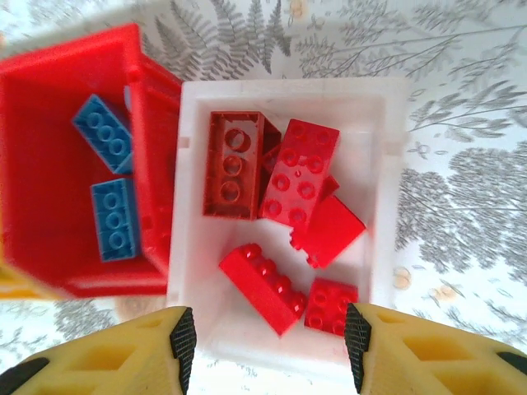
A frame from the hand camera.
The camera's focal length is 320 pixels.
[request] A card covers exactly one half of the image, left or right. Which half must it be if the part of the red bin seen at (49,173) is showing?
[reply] Right
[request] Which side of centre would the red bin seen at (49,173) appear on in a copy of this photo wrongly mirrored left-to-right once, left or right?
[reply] Right
